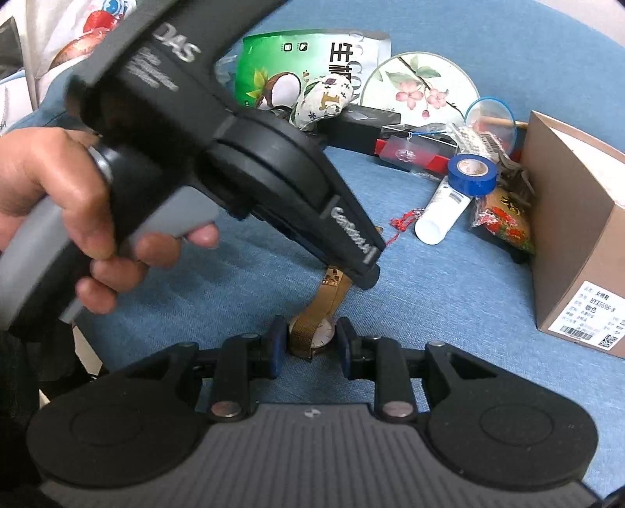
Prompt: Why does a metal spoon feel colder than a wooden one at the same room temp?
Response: Metal conducts heat away from your skin faster than wood does.

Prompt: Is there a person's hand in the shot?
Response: Yes, on the left.

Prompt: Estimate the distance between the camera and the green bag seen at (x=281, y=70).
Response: about 44.6 cm

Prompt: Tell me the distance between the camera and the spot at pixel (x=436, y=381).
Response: about 7.4 cm

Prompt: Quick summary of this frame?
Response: A wrist-style camera view of a black gripper at a watch-like item with a brown strap on a blue fabric surface, with a hand holding a DAS-branded device and assorted items behind.

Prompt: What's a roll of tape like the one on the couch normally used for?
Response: It's used for sticking, sealing or wrapping things.

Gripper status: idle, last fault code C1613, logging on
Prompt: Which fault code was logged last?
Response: C1613

